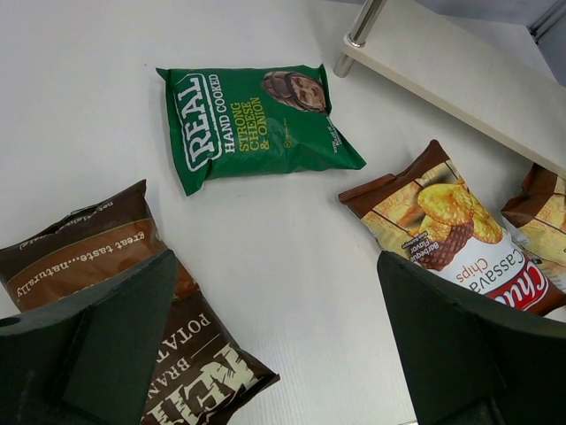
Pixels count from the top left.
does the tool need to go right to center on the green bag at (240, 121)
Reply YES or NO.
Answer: NO
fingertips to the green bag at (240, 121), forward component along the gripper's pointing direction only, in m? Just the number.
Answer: 0.270
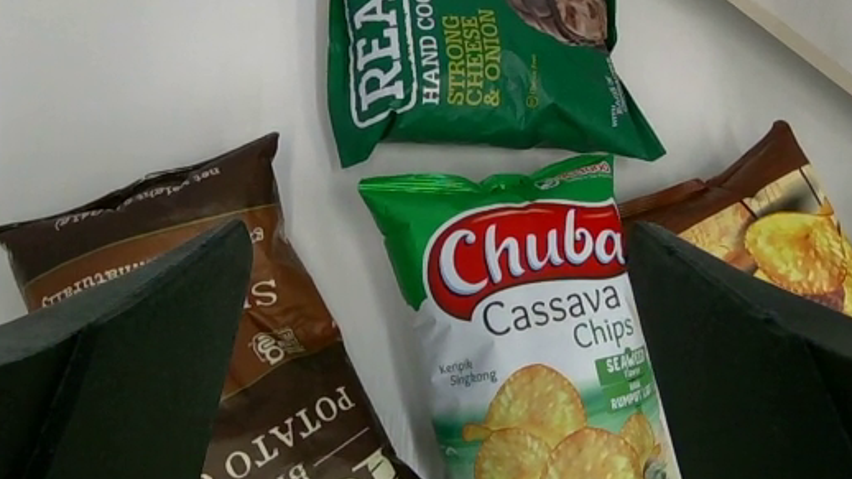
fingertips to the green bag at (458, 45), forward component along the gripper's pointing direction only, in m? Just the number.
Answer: 0.258
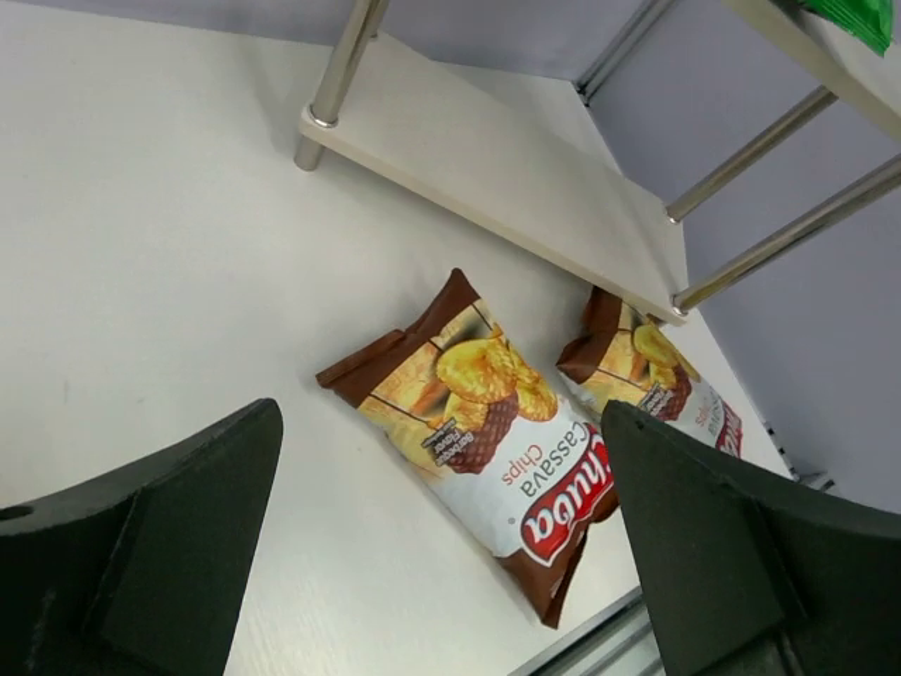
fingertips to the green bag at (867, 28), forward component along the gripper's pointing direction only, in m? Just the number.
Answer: 0.327
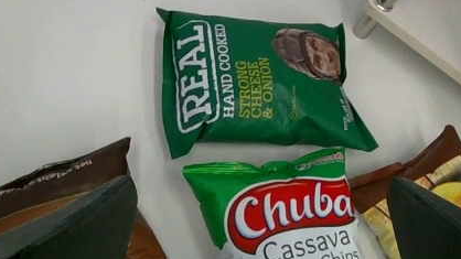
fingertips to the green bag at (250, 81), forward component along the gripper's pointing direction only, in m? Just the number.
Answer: 0.260
